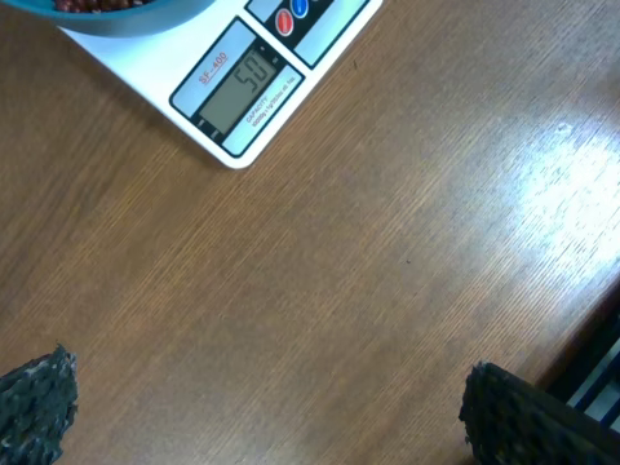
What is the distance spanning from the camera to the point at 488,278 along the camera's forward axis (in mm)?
298

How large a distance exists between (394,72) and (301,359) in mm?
203

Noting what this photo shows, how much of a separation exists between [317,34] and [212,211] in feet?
0.427

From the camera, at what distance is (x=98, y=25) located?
0.184 m

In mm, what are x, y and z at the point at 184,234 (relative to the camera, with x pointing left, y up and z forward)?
(83, -1, 271)

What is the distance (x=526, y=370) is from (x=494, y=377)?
24.8 cm

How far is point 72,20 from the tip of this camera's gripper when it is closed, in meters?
0.178

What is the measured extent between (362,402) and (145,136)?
0.757ft

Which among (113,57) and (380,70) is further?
(380,70)

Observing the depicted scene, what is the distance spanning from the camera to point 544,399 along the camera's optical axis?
7.8 centimetres

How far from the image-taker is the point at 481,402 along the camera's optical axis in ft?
0.320

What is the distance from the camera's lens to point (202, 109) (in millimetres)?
252

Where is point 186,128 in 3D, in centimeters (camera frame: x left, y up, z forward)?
(7.6, 6.4, 25.2)

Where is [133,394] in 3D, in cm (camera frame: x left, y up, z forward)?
(11.8, -10.8, 27.0)

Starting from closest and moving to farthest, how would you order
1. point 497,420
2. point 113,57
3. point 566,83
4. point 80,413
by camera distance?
point 497,420 < point 113,57 < point 80,413 < point 566,83

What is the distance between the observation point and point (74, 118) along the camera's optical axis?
0.855ft

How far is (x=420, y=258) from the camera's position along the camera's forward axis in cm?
29.2

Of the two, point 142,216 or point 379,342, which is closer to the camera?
point 142,216

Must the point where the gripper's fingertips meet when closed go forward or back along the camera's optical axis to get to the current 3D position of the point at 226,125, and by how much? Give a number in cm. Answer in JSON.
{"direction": "forward", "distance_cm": 16.1}

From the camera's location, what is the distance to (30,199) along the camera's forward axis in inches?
10.17

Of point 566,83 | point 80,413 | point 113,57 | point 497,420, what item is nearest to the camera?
point 497,420

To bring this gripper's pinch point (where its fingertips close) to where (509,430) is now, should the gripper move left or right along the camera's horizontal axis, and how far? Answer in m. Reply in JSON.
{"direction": "right", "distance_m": 0.048}

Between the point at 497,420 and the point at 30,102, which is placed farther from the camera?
the point at 30,102

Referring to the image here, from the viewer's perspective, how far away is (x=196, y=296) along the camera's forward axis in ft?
0.898

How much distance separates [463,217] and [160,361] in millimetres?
226

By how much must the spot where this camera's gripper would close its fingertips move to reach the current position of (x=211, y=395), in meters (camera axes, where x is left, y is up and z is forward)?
(0.058, -0.076, 0.182)

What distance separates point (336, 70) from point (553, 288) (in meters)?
0.213
